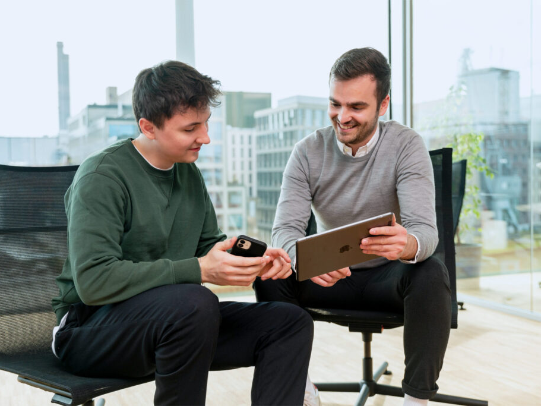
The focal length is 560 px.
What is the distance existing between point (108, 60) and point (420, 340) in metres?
2.76

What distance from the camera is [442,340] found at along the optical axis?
150 centimetres

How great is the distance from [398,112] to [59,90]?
2368mm

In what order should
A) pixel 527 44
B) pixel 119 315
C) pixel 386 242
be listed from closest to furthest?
pixel 119 315
pixel 386 242
pixel 527 44

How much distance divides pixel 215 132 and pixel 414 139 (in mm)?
2151

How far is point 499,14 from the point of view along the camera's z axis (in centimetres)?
334

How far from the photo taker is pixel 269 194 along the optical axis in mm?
3889

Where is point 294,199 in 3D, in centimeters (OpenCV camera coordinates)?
(8, -1, 186)

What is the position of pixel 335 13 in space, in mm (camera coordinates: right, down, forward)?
(465, -1348, 3965)

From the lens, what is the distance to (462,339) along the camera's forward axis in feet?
9.24

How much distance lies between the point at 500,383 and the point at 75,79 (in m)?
2.87

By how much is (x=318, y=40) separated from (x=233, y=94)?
0.73 meters

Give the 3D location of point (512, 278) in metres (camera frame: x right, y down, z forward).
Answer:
(1.47, 0.46, 3.38)

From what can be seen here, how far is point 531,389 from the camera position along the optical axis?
2.10m

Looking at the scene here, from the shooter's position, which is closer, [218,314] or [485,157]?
[218,314]

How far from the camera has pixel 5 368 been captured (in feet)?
3.90

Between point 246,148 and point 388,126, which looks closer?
point 388,126

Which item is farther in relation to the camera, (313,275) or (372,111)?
(372,111)

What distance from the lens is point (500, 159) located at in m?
3.40

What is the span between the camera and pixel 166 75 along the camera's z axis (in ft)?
4.36

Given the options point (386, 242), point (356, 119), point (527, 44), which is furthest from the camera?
point (527, 44)

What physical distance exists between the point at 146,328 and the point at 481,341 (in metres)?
2.16

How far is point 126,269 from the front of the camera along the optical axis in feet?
3.83
